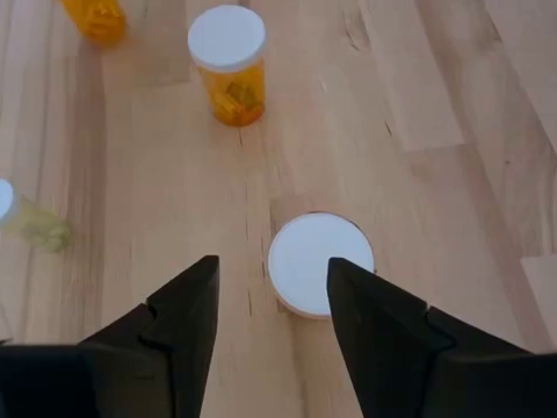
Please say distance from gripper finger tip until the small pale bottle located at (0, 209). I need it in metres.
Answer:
0.160
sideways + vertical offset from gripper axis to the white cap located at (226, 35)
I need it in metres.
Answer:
left: 0.021, then up: 0.078
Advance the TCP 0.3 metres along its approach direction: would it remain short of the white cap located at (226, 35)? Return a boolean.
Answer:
False
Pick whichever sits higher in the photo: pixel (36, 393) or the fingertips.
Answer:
The fingertips
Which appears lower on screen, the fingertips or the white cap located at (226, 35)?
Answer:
The fingertips
